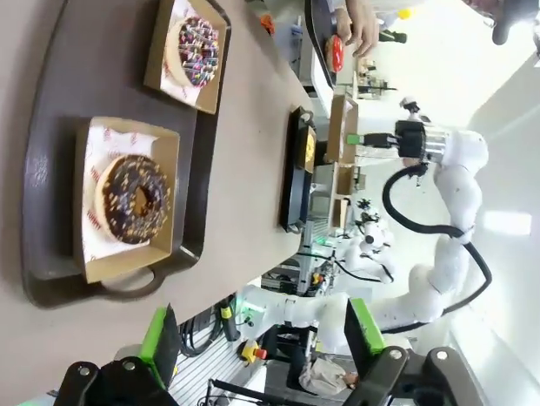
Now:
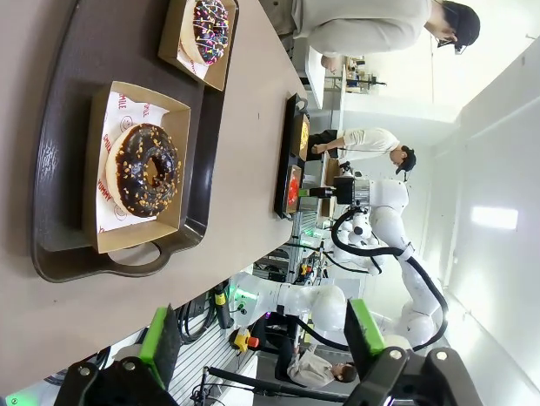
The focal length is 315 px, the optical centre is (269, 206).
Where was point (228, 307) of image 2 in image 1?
[234, 320]
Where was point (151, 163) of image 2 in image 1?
[139, 192]
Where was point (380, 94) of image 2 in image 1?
[391, 100]
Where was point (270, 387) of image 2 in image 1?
[274, 400]
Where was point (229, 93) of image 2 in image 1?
[225, 112]
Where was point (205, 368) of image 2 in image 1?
[210, 380]
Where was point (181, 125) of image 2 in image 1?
[170, 152]
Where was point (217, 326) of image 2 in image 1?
[224, 338]
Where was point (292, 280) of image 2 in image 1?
[304, 290]
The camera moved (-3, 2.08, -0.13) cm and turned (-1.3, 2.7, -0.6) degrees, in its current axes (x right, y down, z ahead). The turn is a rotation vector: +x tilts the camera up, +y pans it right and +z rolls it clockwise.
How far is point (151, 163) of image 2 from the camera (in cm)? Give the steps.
Same point in image 1: (139, 192)
Lens distortion: too large to triangulate
Estimated depth ≈ 30.5 cm
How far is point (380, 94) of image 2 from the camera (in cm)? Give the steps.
Same point in image 1: (391, 100)
Lens distortion: too large to triangulate
Estimated depth ≈ 436.4 cm
